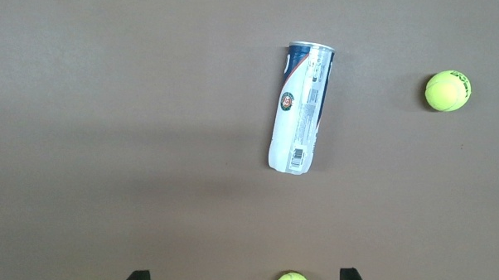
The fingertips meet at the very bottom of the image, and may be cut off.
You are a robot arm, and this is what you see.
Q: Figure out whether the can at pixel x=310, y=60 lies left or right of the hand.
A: right
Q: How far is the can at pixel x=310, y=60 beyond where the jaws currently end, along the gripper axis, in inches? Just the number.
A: 13.8
